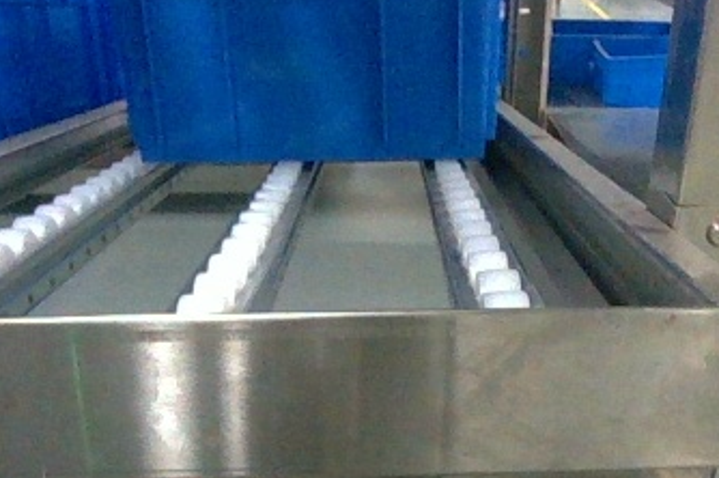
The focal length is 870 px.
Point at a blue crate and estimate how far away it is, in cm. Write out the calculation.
Position in the image: (326, 57)
Edge pixels: (125, 62), (495, 55)
Size in the image = √((495 − 125)² + (62 − 55)²) = 370 px
Real size ≈ 31.5 cm
Depth = focal length × real size ÷ size in the image = 870 × 31.5 ÷ 370 = 74.1 cm
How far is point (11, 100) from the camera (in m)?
0.811
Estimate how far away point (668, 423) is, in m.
0.328
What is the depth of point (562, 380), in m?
0.319
